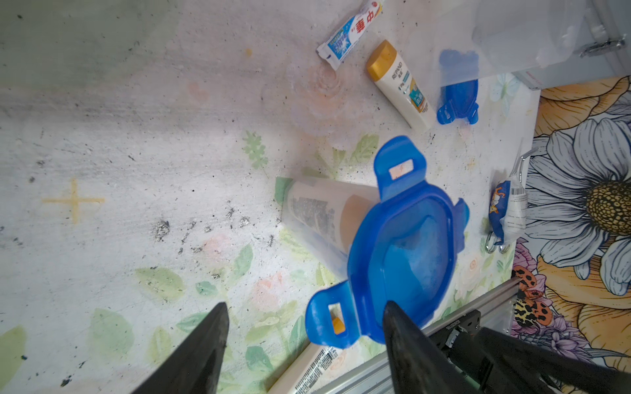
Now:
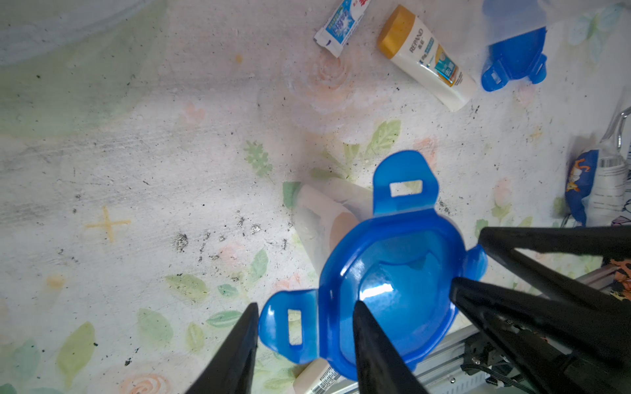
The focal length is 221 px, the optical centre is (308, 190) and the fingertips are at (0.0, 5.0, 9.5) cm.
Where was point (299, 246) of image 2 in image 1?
[284, 244]
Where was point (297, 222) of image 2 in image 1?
[286, 219]
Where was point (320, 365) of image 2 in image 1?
[302, 365]
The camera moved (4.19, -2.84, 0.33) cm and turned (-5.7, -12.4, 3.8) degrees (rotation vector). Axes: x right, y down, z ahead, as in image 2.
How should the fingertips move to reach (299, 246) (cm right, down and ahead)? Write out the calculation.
In image 1: (284, 244)
Lens distortion: small
Corrected for the turn = (284, 244) rotated by (5.7, 12.4, -3.8) degrees = (335, 221)
Disparity in x = 335 - 299 = 36 px
Pixels from centre = 335 - 308 = 27 px
Depth = (focal length * move right - pixels from centre * move ahead) / disparity = (221 * 4.19 - 27 * 0.33) / 36 = (925.99 - 8.91) / 36 = 917.08 / 36 = 25.5 cm
Right of the camera: about -1.0 cm
Down from the camera: about 6.0 cm
From the fingertips = (right, down, depth) - fingertips = (-1.0, 6.0, 25.5) - (0.0, 5.0, 9.5) = (-1.0, 1.0, 16.0) cm
Is that point where the fingertips would close? no
